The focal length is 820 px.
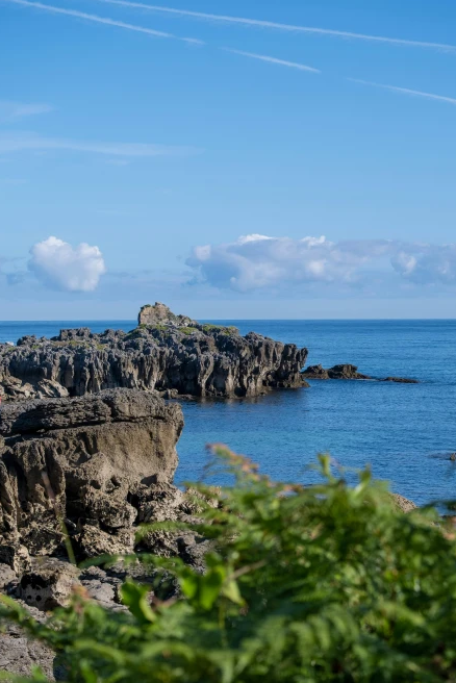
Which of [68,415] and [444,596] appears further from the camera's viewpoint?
[68,415]

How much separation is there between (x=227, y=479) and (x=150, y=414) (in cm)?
1074

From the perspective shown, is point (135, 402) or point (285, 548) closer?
point (285, 548)

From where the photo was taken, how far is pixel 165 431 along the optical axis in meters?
19.7

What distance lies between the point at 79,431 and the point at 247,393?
48424 mm

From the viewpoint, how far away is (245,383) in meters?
66.4

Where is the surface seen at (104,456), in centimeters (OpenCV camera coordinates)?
(-256, 239, 1712)

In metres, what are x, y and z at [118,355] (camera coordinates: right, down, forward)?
(-8.31, 1.08, 62.45)

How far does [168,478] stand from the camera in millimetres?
18796

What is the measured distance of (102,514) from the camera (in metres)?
15.5

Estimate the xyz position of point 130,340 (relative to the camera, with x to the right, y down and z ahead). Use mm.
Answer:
(-8710, -31, 73804)

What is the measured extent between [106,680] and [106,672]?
0.09 m

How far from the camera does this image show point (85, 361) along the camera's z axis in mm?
59770

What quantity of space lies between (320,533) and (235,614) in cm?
33

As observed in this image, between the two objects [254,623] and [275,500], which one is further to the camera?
[275,500]

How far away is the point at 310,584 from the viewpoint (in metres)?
2.33

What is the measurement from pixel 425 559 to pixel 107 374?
59.4m

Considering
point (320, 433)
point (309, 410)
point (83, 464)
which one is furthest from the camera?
point (309, 410)

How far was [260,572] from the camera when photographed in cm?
251

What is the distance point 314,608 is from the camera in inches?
85.3

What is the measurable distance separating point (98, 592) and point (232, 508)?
9.56m

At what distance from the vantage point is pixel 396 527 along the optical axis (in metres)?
2.28

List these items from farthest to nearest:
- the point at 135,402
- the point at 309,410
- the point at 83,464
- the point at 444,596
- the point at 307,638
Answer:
the point at 309,410 > the point at 135,402 > the point at 83,464 > the point at 444,596 > the point at 307,638
